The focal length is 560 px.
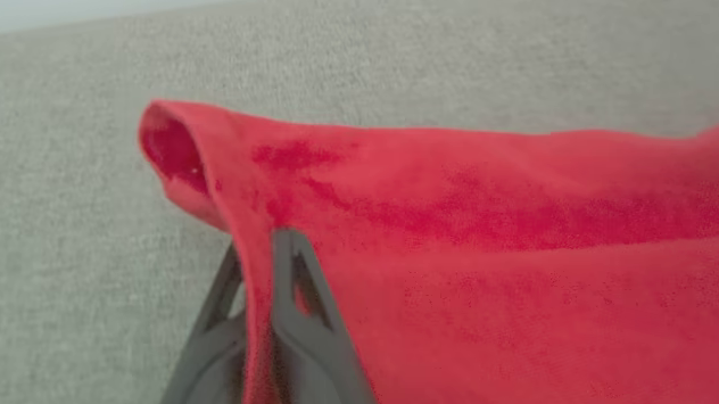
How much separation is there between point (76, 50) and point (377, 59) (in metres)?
0.116

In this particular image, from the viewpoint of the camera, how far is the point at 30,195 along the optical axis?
141 millimetres

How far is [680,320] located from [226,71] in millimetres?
145

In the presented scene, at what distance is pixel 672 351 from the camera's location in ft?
0.397

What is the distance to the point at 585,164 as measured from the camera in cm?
15.0

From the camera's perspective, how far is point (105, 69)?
189 millimetres

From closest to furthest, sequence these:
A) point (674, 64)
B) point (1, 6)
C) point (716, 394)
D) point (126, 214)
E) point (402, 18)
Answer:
1. point (716, 394)
2. point (126, 214)
3. point (674, 64)
4. point (402, 18)
5. point (1, 6)

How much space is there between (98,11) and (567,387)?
371 millimetres

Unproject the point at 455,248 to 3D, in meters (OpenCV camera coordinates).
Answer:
(0.023, 0.011, 0.138)

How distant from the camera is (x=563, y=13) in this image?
0.689ft

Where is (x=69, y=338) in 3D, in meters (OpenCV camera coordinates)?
(-0.064, 0.031, 0.112)

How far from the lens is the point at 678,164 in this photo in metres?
0.151

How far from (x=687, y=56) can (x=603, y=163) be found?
0.064 meters

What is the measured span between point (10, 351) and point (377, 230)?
0.091 meters

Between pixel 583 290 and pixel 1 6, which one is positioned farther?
pixel 1 6

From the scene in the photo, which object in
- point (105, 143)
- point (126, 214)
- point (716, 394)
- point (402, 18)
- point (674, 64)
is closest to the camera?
point (716, 394)

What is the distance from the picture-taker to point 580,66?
0.183 meters

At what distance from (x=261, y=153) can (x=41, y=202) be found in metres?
0.064

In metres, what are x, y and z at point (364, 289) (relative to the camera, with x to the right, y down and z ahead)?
(0.001, 0.020, 0.124)

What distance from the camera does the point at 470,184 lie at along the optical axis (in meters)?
0.145

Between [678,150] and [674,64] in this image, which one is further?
[674,64]

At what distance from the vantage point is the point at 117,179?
0.145 metres

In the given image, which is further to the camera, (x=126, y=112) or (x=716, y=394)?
(x=126, y=112)
